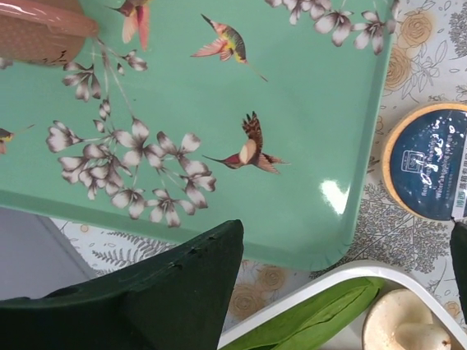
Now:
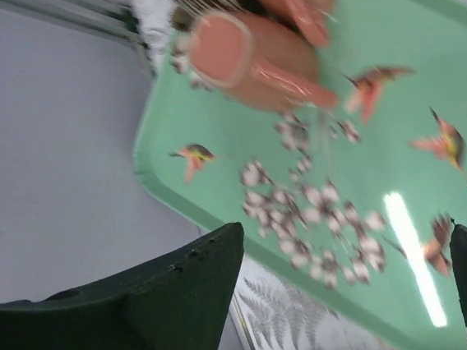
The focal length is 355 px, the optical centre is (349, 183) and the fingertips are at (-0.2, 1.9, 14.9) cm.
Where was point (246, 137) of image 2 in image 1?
[39, 103]
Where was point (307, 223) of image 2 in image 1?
[130, 169]
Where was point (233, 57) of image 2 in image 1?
out of view
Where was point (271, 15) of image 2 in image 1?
out of view
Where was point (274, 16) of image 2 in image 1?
out of view
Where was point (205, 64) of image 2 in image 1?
out of view
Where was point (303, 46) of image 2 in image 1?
out of view
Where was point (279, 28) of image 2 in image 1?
out of view
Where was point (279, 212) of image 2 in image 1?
[99, 167]
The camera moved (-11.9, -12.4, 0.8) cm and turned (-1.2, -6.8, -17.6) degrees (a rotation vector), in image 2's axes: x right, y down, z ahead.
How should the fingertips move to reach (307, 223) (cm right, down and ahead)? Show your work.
Same point in image 1: (130, 169)
Lens distortion: small
Corrected for the turn = (130, 169) rotated by (1.2, 6.8, 17.6) degrees = (198, 107)
Disparity in y = 107 - 223 = -116 px
Pixels from centre = 107 - 183 = -76 px
Depth = (focal length × move down - pixels from centre × move ahead) / disparity = (355 × (-12.4) - (-76) × 0.8) / (-116) = (-4402 - (-60.8)) / (-116) = -4341.2 / (-116) = 37.4 cm
Right of the camera = (x - centre x) × depth / focal length = (307 - 349) × 37.4 / 355 = -4.4 cm
Down from the camera = (y - centre y) × depth / focal length = (223 - 183) × 37.4 / 355 = 4.2 cm
Offset = (right, down, depth) - fingertips = (-4.4, 4.2, 37.4) - (-0.2, 1.9, 14.9) = (-4.2, 2.3, 22.5) cm
Between the fingers? no
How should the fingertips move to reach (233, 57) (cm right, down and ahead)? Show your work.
Same point in image 1: out of view, so can't triangulate
Depth ≈ 25.2 cm
Right of the camera = (x - centre x) × depth / focal length = (233 - 349) × 25.2 / 355 = -8.2 cm
Down from the camera = (y - centre y) × depth / focal length = (57 - 183) × 25.2 / 355 = -8.9 cm
Offset = (right, down, depth) - fingertips = (-8.2, -8.9, 25.2) - (-0.2, 1.9, 14.9) = (-8.0, -10.8, 10.3) cm
Between the fingers? no
